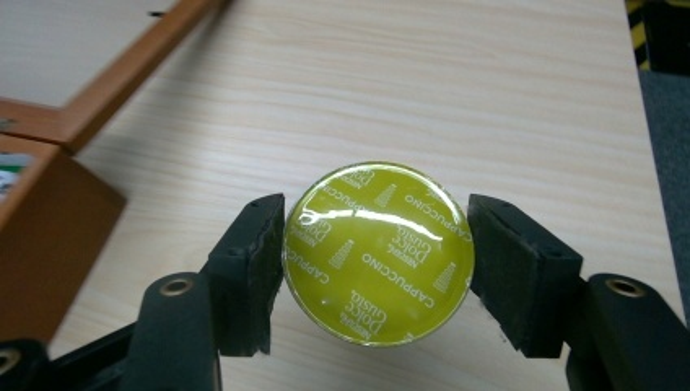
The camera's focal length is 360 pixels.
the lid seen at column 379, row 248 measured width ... 4.7 centimetres
